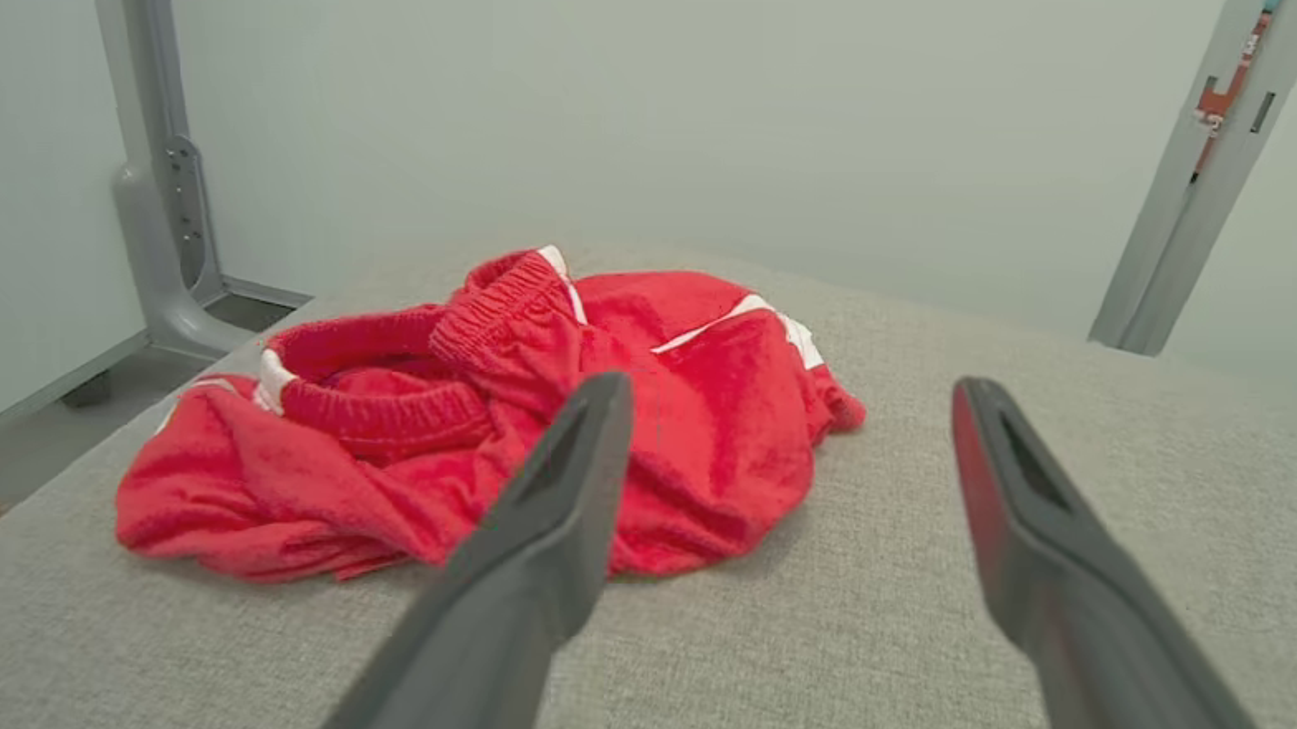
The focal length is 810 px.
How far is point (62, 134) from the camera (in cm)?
66.2
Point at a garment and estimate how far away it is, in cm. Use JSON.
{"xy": [450, 437], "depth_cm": 27.3}
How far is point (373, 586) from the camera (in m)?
0.25
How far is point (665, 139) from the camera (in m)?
0.77
